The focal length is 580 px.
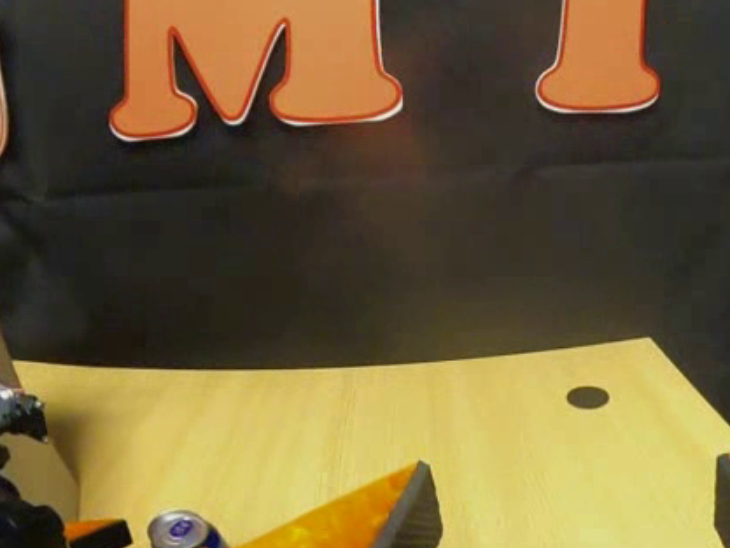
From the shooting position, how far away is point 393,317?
0.73 m

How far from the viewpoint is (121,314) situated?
75.2 cm

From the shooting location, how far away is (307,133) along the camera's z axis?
2.074ft

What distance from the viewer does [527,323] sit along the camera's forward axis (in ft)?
2.42

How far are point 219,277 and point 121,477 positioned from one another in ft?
1.02

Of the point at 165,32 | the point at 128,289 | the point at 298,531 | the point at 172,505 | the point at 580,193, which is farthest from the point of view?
the point at 128,289

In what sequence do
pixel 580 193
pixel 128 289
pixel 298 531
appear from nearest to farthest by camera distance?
pixel 298 531
pixel 580 193
pixel 128 289

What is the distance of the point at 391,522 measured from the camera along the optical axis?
12.5 cm

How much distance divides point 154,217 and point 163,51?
227mm

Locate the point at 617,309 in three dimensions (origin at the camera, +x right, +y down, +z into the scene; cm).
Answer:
(35.0, 6.1, 72.6)

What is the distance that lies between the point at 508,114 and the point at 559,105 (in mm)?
64

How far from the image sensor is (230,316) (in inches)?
29.21

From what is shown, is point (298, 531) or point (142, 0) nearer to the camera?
point (298, 531)

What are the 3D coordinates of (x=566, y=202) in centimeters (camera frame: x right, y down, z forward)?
(25.0, -10.2, 65.9)

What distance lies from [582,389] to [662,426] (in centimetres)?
12.5

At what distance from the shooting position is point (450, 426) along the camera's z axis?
622 mm

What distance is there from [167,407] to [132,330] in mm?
136

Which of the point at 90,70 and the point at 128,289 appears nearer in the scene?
the point at 90,70

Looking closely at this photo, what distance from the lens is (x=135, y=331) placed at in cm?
76.4

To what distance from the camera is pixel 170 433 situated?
649 mm

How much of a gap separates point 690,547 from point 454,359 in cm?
44.4

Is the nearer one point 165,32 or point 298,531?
point 298,531

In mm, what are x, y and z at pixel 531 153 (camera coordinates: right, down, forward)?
(196, -165, 633)
